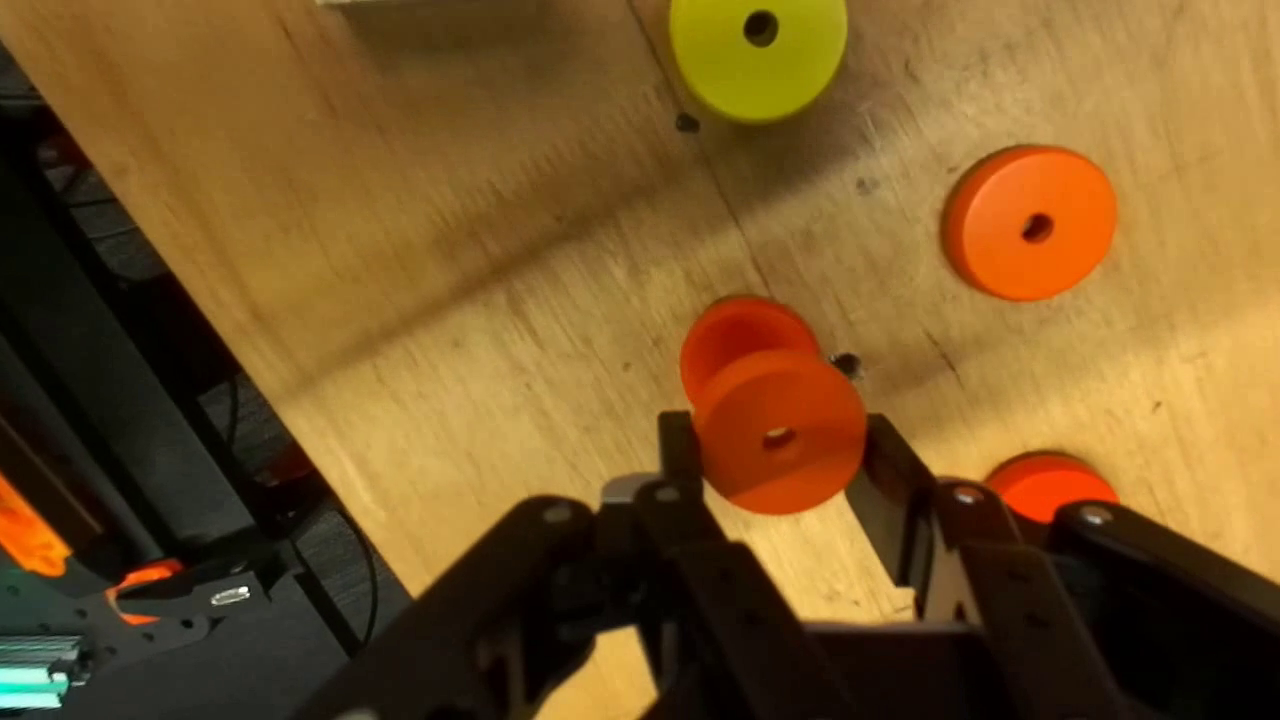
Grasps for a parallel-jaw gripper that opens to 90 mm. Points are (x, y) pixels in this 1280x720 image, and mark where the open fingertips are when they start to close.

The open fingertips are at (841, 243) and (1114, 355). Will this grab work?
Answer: No

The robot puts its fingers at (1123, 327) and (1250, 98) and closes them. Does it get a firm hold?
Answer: No

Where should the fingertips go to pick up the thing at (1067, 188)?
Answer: [[964, 331], [1086, 102]]

